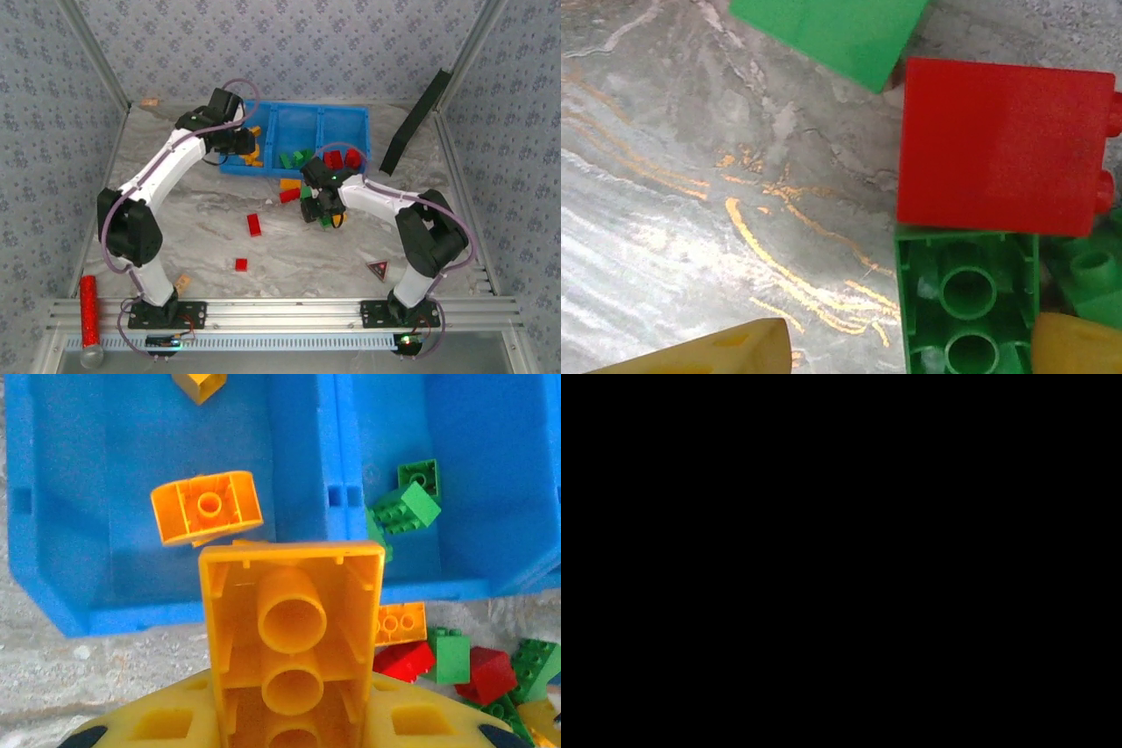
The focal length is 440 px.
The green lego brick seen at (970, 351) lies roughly 21mm from the fingertips.
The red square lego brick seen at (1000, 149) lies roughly 44mm from the fingertips.
